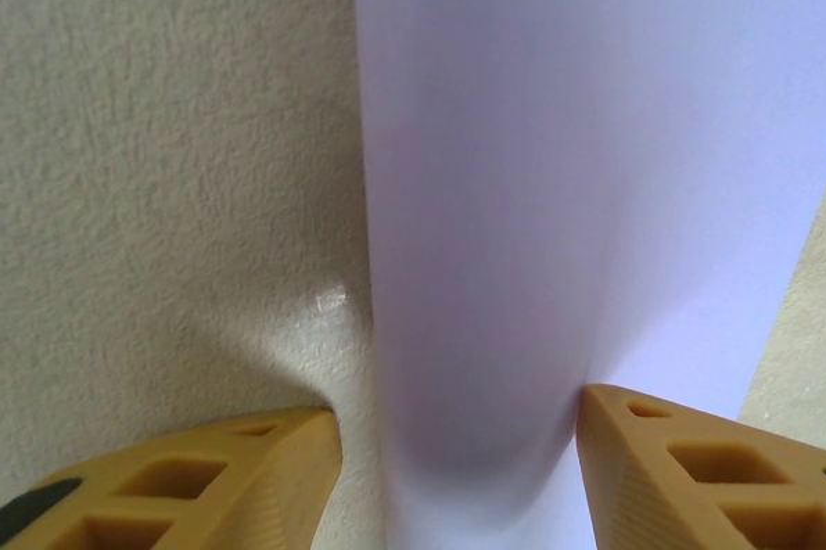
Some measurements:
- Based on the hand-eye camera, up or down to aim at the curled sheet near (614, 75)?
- Camera frame says up.
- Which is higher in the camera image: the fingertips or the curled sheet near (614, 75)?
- The curled sheet near (614, 75) is higher in the camera image.
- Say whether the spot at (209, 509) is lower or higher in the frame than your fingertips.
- The spot at (209, 509) is lower in the frame.
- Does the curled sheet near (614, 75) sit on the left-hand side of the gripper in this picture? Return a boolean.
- False
